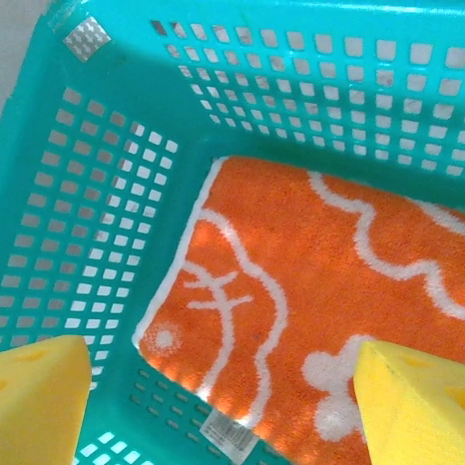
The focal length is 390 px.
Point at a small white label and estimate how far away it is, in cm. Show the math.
Location: (229, 434)
Edges: (205, 422), (250, 453)
Size in the image = sqrt((250 - 205)^2 + (453 - 422)^2) = 55 px
Real size ≈ 3.0 cm
Distance from the camera = focal length * real size / size in the image = 390 * 3.0 / 55 = 21.3 cm
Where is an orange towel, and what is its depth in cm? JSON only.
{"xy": [350, 279], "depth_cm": 18.4}
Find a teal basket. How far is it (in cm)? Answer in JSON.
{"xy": [51, 249], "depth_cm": 20.0}
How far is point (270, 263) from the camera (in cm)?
20.2
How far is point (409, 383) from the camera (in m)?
0.071
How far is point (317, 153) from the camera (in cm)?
20.7
